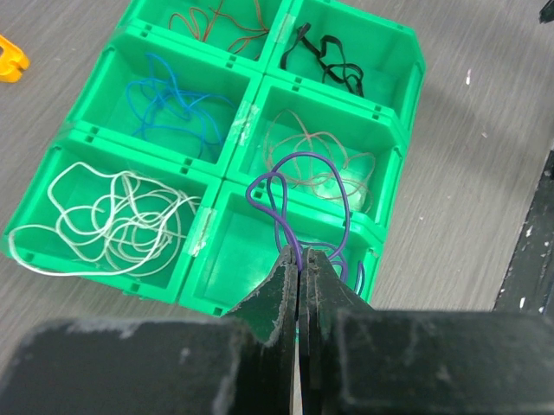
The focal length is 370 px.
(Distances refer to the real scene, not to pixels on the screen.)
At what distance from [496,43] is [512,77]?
5.8cm

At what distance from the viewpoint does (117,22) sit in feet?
1.564

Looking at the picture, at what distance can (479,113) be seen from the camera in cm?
49.7

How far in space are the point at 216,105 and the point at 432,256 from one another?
318mm

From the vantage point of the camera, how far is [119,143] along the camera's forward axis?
0.357m

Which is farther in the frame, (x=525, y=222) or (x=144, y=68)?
(x=525, y=222)

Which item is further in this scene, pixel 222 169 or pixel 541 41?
pixel 541 41

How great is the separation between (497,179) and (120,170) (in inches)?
18.06

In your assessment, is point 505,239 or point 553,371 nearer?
point 553,371

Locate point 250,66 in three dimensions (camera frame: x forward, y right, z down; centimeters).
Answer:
(38.9, -2.6, -14.6)

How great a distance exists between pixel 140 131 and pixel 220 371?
44.8 centimetres

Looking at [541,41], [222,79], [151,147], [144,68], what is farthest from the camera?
[541,41]

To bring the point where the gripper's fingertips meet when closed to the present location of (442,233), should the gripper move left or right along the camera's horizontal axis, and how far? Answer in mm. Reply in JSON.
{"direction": "right", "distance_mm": 196}

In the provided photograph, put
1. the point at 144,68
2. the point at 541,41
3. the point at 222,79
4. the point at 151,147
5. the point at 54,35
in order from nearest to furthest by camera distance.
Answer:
the point at 151,147, the point at 222,79, the point at 144,68, the point at 54,35, the point at 541,41

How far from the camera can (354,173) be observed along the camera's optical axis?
0.453 meters

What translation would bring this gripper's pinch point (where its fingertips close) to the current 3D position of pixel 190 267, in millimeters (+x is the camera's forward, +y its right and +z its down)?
(189, -86, 34)

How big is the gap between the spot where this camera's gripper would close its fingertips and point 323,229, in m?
0.237

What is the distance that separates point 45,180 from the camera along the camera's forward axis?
37.8 centimetres

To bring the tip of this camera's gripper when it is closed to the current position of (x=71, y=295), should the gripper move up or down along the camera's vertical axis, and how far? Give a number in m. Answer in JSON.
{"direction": "down", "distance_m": 0.070}

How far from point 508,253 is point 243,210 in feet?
1.110

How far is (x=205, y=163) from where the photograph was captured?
1.179 ft

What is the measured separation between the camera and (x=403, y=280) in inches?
16.96

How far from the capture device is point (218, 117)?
1.490 feet

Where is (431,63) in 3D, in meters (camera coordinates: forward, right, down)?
(0.509, 0.219, -0.204)

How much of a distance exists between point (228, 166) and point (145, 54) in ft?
0.530

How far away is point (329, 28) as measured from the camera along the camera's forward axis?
44.9 centimetres

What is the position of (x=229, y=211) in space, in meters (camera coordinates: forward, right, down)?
(0.394, -0.048, 0.004)
